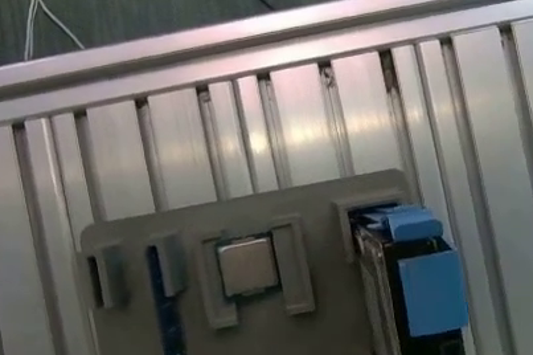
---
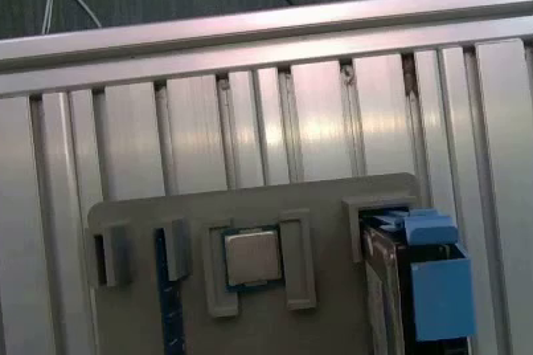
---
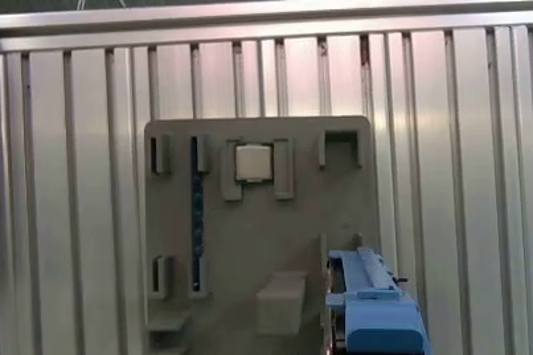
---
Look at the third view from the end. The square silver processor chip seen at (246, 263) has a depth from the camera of 31.5 centimeters.
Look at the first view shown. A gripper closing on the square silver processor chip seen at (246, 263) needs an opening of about 3.4 centimeters.
